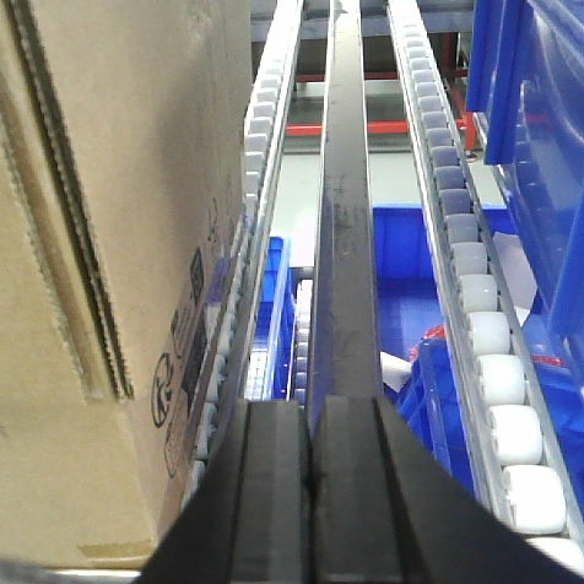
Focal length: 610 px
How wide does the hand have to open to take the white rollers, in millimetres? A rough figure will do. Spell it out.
twenty-three millimetres
